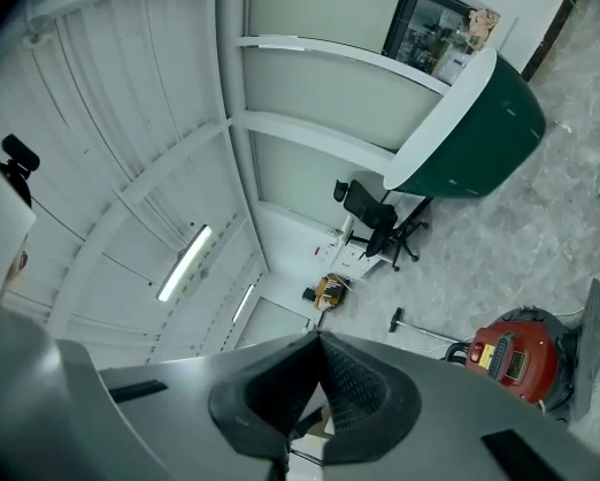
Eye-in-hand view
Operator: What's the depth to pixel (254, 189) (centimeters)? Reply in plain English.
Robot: The distance between the lens and pixel (254, 189) is 318.0 centimeters.
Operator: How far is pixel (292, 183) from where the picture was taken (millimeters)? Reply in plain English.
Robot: Looking through the camera, pixel (292, 183) is about 2813 millimeters away.
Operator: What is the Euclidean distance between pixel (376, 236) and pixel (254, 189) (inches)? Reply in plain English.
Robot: The straight-line distance between pixel (376, 236) and pixel (254, 189) is 92.1 inches.
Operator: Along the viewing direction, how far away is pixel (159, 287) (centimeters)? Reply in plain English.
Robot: The camera sees pixel (159, 287) at a depth of 215.7 centimeters.
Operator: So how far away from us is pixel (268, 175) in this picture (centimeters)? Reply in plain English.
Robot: The camera sees pixel (268, 175) at a depth of 288.8 centimeters.
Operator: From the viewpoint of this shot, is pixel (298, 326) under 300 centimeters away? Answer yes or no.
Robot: no
